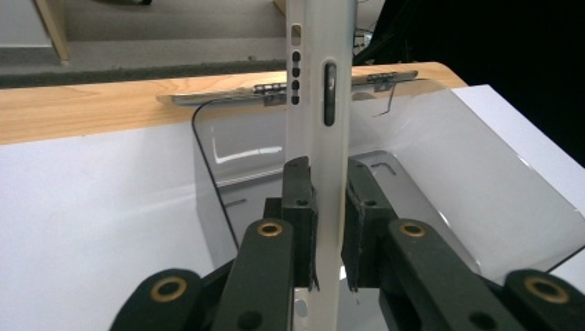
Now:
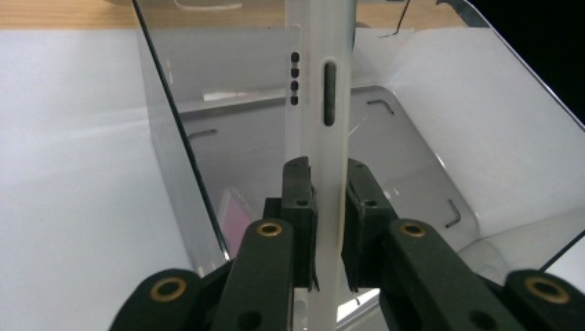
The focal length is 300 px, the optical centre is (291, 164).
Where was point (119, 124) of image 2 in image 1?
[173, 199]
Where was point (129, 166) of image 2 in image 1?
[180, 232]
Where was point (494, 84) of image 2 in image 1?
[475, 149]
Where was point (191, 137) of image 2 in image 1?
[226, 206]
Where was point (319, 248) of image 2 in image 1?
moved
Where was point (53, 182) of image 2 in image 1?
[127, 247]
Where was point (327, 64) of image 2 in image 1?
moved
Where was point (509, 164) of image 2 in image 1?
[497, 217]
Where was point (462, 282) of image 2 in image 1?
on the gripper
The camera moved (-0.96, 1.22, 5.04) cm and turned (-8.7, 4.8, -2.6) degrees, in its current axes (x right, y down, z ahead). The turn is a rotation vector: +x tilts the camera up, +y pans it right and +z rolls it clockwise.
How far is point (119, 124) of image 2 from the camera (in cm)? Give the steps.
Same point in image 1: (173, 199)
Lens distortion: small
Corrected for the turn = (173, 199) rotated by (8.7, -4.8, 2.6) degrees = (143, 148)
Parallax in x = 143 − 119 = 24 px
Pixels from centre = 143 − 291 = -148 px
Depth = (focal length × move right − pixels from centre × move ahead) / parallax = (300 × (-0.96) − (-148) × 5.04) / 24 = (-288 − (-745.92)) / 24 = 457.92 / 24 = 19.1 cm
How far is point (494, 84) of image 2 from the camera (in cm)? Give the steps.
Same point in image 1: (475, 149)
Lens distortion: small
Corrected for the turn = (475, 149) rotated by (8.7, -4.8, 2.6) degrees = (446, 112)
Parallax in x = 446 − 494 = -48 px
Pixels from centre = 446 − 291 = 155 px
Depth = (focal length × move right − pixels from centre × move ahead) / parallax = (300 × (-0.96) − 155 × 5.04) / (-48) = (-288 − 781.2) / (-48) = -1069.2 / (-48) = 22.3 cm
